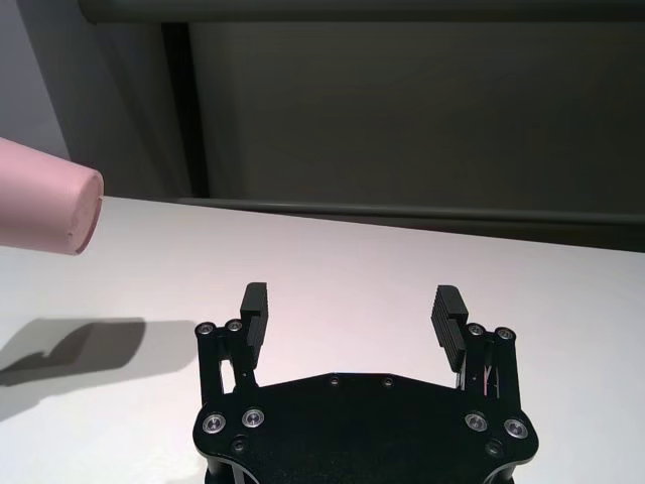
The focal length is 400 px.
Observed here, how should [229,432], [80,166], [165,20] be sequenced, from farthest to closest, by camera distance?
[165,20]
[80,166]
[229,432]

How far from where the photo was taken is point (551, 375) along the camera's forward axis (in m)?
0.271

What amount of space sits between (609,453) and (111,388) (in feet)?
1.008

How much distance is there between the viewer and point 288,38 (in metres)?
0.797

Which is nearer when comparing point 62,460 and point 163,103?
point 62,460

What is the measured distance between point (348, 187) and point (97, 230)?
604 mm

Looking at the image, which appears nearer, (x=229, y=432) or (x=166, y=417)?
(x=229, y=432)

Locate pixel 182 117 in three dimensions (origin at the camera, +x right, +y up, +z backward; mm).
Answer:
(-334, 303, -931)

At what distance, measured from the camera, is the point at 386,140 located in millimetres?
884

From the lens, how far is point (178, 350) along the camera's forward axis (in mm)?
293

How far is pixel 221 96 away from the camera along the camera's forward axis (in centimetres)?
87.6

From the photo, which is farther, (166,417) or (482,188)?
(482,188)

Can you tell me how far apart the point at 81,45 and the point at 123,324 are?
20.12 inches

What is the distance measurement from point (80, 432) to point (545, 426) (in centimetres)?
28.0

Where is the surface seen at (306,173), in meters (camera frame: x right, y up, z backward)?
(-0.043, 0.171, -0.943)

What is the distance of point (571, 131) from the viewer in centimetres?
83.8

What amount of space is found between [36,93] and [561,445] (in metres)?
0.703

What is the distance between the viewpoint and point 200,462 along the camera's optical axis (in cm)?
21.9

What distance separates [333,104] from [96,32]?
44.6 centimetres

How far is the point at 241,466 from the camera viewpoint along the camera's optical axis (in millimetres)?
93

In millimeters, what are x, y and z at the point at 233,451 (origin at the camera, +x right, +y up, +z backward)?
(-22, -50, -96)

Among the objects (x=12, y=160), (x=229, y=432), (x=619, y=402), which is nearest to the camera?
(x=229, y=432)

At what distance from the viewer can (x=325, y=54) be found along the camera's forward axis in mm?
805
